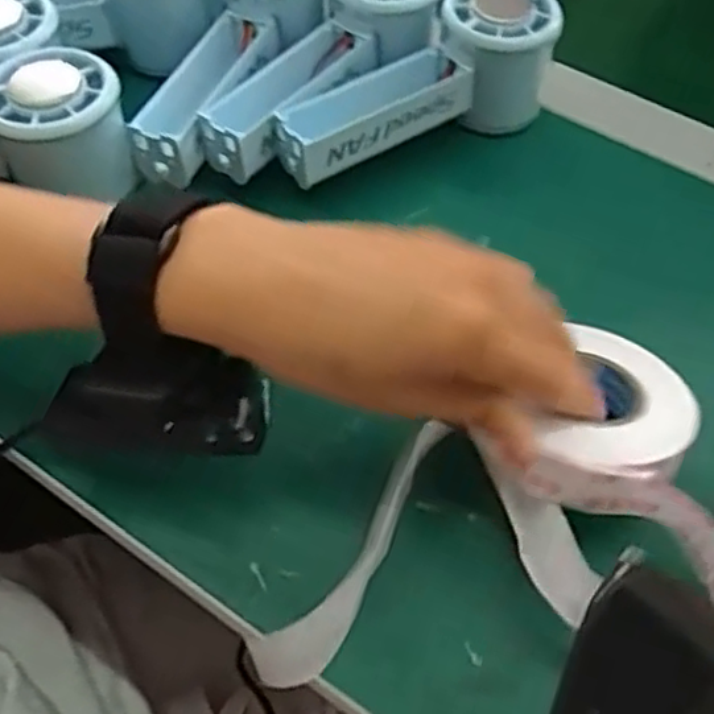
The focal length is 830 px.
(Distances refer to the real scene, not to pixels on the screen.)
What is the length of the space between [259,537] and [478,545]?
80 millimetres

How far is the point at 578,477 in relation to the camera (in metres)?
0.275

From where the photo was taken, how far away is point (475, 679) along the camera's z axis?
27.9cm

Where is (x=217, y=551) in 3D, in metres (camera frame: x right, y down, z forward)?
(-0.049, 0.069, 0.306)

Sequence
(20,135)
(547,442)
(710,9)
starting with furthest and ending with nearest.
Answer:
(710,9) → (20,135) → (547,442)

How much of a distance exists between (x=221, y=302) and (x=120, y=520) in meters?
0.100

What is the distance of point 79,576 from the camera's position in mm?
485

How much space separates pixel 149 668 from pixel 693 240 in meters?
0.361

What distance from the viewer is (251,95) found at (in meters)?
0.392

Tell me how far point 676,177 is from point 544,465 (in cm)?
20.7

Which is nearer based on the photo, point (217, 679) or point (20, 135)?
point (20, 135)

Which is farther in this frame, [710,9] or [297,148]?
[710,9]

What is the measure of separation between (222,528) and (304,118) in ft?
0.596

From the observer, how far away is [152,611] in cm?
48.2

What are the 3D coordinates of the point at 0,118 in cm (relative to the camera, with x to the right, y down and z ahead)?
(-14.6, -9.9, 35.1)

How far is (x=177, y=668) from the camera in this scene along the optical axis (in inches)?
18.13

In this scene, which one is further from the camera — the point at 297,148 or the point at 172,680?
the point at 172,680

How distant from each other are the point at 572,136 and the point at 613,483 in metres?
0.221

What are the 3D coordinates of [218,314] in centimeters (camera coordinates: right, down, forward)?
(-4.3, -1.3, 26.4)

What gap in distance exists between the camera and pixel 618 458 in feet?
0.902

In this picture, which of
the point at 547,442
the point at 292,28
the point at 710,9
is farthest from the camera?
the point at 710,9

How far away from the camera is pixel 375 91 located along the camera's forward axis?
388 mm

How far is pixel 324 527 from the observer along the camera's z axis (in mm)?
309
